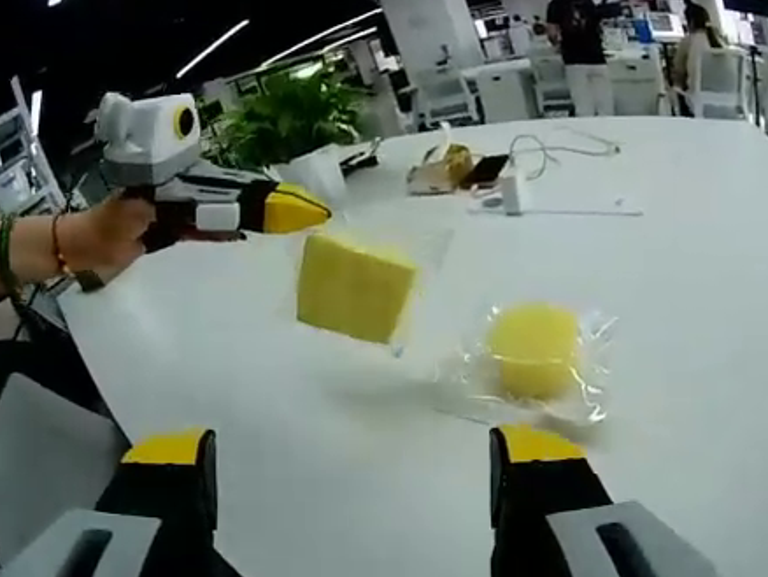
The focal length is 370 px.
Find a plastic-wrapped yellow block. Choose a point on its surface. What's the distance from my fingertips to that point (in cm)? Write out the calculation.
Where the fingertips would meet: at (382, 422), depth ≈ 12.8 cm
Plastic-wrapped yellow block: at (355, 290), depth ≈ 27.7 cm
Ahead = object depth - fingertip depth = 27.7 - 12.8 = 14.9 cm
Right of the fingertips ≈ -0.9 cm
Down from the fingertips ≈ -4.2 cm
Total distance = √(ahead² + right² + down²) = √(14.9² + (-0.9)² + (-4.2)²) = 15.5 cm
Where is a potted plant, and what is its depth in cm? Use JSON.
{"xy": [284, 128], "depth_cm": 69.5}
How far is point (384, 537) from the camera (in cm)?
21.0
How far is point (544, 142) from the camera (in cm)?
75.7
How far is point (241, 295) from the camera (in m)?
0.615
